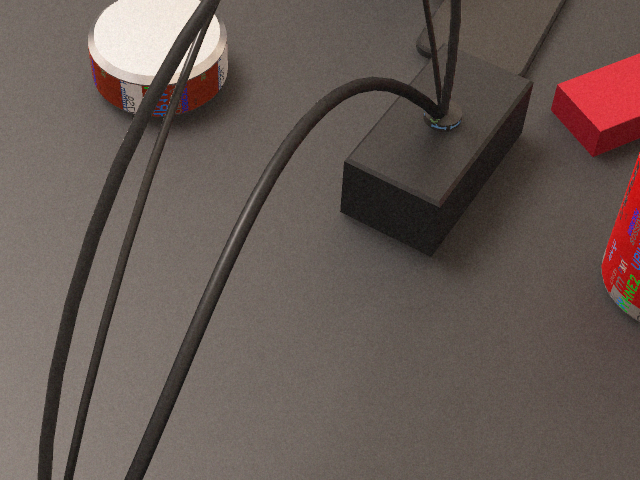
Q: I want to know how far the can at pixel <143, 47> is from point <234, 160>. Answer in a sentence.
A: It's about 8.9 cm.
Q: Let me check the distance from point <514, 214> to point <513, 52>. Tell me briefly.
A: About 13.0 cm.
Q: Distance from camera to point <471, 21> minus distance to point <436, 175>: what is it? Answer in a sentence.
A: Depth difference is 13.9 cm.
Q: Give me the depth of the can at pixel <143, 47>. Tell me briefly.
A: Close to 74.6 cm.
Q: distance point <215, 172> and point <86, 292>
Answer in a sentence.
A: The distance is about 11.1 cm.
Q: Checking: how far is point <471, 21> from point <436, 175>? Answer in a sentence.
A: It comes to 18.0 cm.
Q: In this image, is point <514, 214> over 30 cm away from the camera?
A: Yes.
